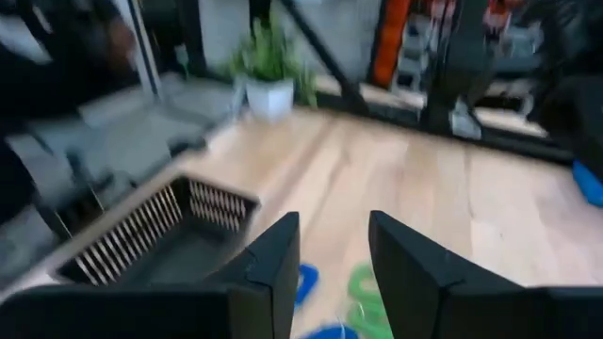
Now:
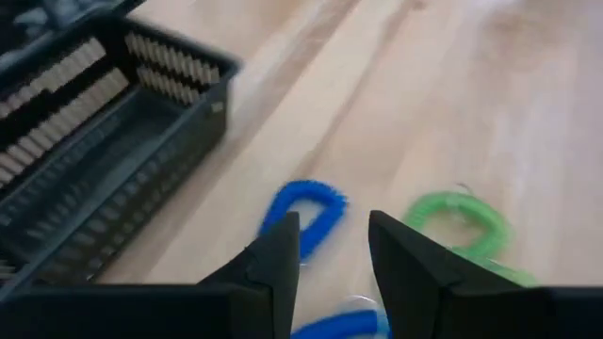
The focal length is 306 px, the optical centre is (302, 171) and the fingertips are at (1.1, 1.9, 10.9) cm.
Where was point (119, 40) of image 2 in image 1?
[185, 189]
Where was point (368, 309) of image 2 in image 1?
[340, 326]
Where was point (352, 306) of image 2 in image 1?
[331, 326]
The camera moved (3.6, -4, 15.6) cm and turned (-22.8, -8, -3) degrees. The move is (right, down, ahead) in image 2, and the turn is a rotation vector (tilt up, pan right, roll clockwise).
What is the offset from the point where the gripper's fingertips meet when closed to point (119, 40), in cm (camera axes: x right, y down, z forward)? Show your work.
Match in image 1: (185, 189)
Lens distortion: small
Corrected for the turn = (185, 189) rotated by (22.8, 8, 3) degrees = (229, 60)
Disparity in x = 229 - 119 = 110 px
Pixels from centre = 229 - 302 = -73 px
Depth = (focal length * move right - pixels from centre * move ahead) / disparity = (306 * 3.6 - (-73) * 15.6) / 110 = (1101.6 - (-1138.8)) / 110 = 2240.4 / 110 = 20.4 cm
Right of the camera ≈ -12.4 cm
Down from the camera ≈ -8.8 cm
Offset = (right, down, depth) - fingertips = (-12.4, -8.8, 20.4) - (1.1, 1.9, 10.9) = (-13.5, -10.7, 9.5) cm
Between the fingers? no
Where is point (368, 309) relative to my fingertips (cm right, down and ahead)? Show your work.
Match in image 1: (340, 326)
Lens distortion: small
Corrected for the turn = (340, 326) rotated by (22.8, 8, 3) degrees = (374, 197)
Disparity in y = 197 - 309 = -112 px
Pixels from centre = 197 - 171 = 26 px
Depth = (focal length * move down - pixels from centre * move ahead) / disparity = (306 * (-4) - 26 * 15.6) / (-112) = (-1224 - 405.6) / (-112) = -1629.6 / (-112) = 14.5 cm
Right of the camera = (x - centre x) * depth / focal length = (368 - 302) * 14.5 / 306 = 3.1 cm
Down from the camera = (y - centre y) * depth / focal length = (309 - 171) * 14.5 / 306 = 6.5 cm
Offset = (right, down, depth) - fingertips = (3.1, 6.5, 14.5) - (1.1, 1.9, 10.9) = (2.0, 4.6, 3.6) cm
Between the fingers? no
